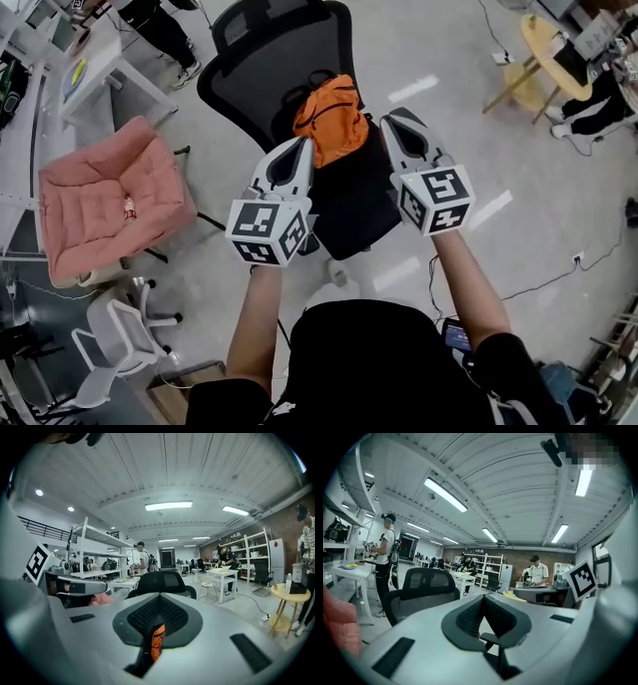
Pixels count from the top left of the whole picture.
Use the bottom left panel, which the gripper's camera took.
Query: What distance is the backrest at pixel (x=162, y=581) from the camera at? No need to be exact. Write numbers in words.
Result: Two feet
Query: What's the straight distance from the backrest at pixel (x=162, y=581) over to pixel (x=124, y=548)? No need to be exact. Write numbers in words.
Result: Ten feet
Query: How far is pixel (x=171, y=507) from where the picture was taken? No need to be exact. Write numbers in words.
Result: Six feet
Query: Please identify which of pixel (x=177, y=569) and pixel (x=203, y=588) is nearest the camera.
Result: Pixel (x=203, y=588)
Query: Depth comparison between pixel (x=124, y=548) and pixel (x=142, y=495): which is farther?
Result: Pixel (x=124, y=548)
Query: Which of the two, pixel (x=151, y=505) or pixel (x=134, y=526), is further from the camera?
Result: Pixel (x=134, y=526)
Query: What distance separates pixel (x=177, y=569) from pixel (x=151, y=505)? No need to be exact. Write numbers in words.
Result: Seventeen feet
